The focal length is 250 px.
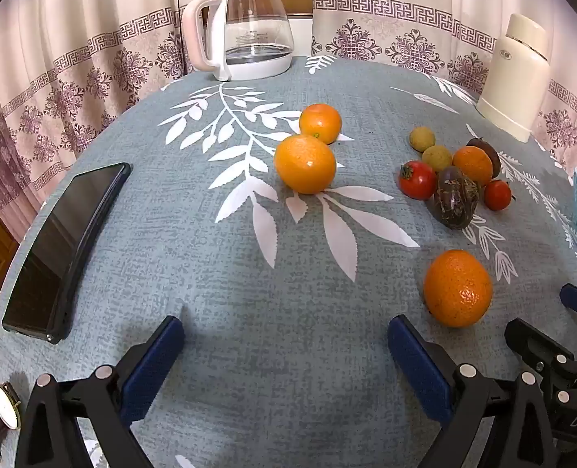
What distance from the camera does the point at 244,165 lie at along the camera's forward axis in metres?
0.19

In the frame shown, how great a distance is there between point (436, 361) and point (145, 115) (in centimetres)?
36.3

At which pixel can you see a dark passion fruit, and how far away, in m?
(454, 202), 0.132 m

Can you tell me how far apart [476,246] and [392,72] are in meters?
0.42

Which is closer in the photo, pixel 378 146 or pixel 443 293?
pixel 443 293

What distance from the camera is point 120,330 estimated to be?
101mm

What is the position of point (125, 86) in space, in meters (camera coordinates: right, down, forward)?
(-0.450, -0.424, 0.503)

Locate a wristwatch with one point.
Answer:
[1,409]

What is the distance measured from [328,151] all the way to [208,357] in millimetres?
136

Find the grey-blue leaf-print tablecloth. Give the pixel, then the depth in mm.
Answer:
(286, 308), 115 mm

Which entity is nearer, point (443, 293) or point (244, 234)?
point (443, 293)

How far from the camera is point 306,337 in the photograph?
105 millimetres

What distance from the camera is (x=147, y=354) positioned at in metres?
0.07

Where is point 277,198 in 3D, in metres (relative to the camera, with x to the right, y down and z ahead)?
(-0.007, -0.023, 0.163)

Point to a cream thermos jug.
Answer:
[519, 75]

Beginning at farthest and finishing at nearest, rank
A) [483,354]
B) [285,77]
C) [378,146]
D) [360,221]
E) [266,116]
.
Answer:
[285,77] → [266,116] → [378,146] → [360,221] → [483,354]

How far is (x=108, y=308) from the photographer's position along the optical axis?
0.353ft

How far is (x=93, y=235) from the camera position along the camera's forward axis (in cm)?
13.8

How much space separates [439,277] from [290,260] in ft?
0.25

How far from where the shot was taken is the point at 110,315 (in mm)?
106

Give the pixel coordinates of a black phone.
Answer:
(66, 247)

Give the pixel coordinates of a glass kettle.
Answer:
[246, 31]

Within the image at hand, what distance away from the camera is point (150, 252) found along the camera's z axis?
13.3cm
